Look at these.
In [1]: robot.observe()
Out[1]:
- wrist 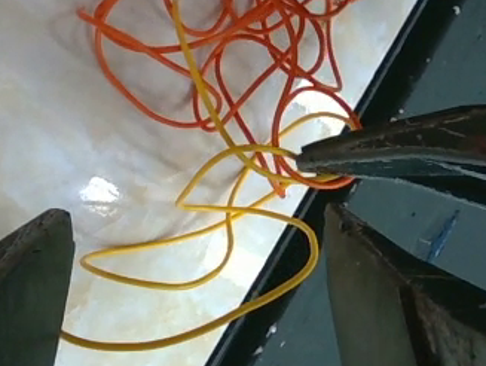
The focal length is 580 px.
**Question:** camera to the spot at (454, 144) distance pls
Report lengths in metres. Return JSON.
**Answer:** {"value_m": 0.127}

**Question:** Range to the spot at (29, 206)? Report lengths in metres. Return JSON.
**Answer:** {"value_m": 0.176}

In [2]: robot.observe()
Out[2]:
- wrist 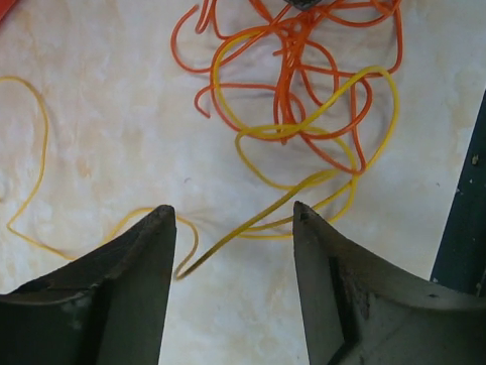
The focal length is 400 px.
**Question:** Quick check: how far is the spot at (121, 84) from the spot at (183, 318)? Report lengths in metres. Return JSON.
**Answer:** {"value_m": 0.143}

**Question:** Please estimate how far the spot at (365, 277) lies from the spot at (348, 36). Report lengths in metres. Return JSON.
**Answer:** {"value_m": 0.117}

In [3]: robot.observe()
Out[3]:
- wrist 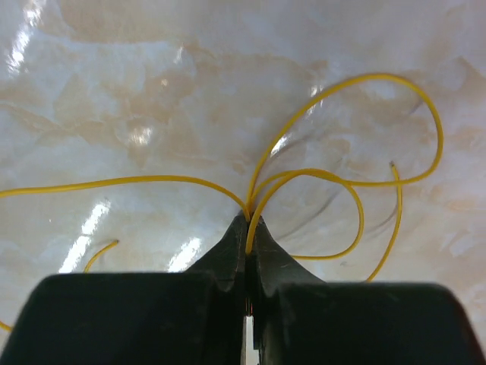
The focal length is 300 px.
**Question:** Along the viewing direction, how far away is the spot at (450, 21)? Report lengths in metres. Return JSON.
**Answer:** {"value_m": 0.110}

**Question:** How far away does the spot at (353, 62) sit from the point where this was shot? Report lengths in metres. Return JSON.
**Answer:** {"value_m": 0.115}

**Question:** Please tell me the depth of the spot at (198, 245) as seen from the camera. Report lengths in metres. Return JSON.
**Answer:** {"value_m": 0.157}

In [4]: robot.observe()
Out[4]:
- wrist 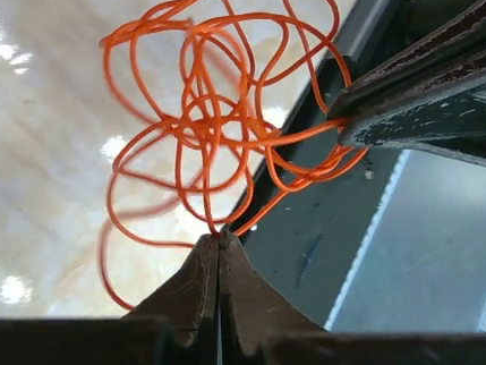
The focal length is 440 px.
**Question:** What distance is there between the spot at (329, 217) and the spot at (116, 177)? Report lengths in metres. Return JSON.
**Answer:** {"value_m": 0.177}

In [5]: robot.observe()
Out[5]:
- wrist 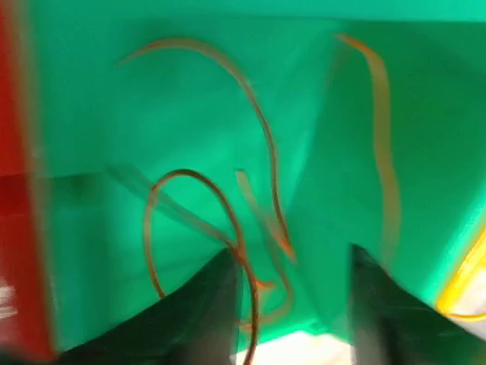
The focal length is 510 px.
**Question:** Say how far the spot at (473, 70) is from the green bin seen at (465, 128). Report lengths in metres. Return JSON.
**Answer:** {"value_m": 0.017}

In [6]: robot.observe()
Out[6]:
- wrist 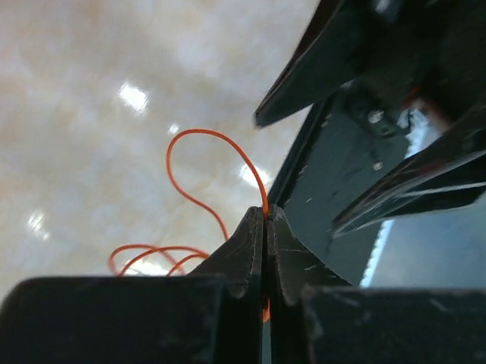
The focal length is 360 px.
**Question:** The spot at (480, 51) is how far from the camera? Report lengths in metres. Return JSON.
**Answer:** {"value_m": 0.142}

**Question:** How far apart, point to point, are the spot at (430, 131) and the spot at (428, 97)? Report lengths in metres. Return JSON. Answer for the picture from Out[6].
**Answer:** {"value_m": 0.252}

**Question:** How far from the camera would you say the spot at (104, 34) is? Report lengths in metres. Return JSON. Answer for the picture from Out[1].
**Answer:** {"value_m": 0.174}

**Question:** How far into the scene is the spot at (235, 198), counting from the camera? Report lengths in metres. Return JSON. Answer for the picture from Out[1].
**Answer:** {"value_m": 0.217}

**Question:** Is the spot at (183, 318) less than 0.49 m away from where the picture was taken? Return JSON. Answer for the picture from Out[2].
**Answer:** {"value": true}

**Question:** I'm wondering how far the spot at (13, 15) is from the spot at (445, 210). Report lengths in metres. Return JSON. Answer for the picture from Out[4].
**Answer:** {"value_m": 0.456}

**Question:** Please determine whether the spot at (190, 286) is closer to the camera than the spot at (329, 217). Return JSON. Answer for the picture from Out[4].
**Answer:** {"value": true}

